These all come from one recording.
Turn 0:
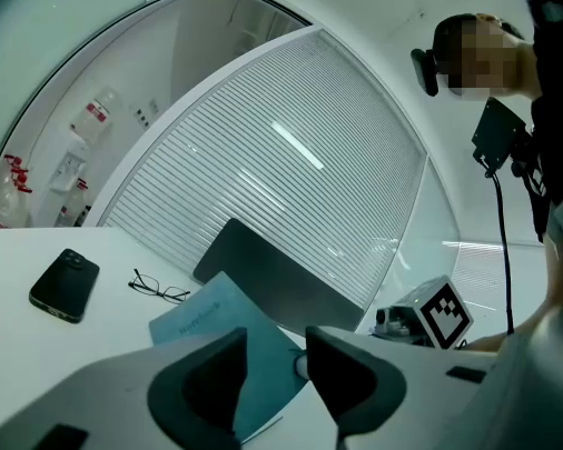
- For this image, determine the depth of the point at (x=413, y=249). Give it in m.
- 0.955 m
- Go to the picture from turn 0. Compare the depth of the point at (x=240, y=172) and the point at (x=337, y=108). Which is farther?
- The point at (x=337, y=108)
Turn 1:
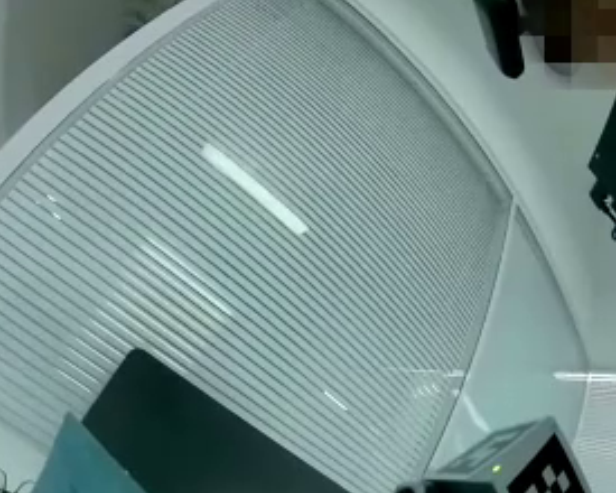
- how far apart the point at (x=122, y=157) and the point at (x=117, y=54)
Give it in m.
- 0.257 m
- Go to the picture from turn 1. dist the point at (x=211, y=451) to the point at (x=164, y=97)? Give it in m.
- 0.761 m
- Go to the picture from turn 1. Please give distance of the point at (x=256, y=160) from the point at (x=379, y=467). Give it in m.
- 0.815 m
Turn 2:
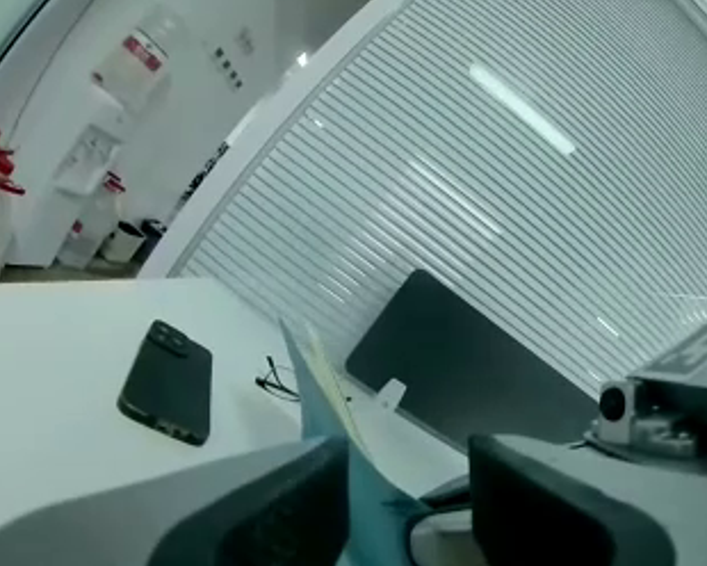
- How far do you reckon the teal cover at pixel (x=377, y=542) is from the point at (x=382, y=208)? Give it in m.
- 0.607 m
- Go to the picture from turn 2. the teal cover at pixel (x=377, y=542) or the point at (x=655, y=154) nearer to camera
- The teal cover at pixel (x=377, y=542)
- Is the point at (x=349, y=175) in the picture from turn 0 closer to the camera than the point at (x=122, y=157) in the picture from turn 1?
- No
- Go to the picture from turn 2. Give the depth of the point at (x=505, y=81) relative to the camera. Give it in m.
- 0.658 m
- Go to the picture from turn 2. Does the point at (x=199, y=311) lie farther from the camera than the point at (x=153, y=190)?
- No
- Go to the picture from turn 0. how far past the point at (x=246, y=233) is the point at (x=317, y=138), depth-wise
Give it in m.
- 0.188 m
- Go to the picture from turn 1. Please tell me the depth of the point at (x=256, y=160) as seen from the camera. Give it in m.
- 0.815 m
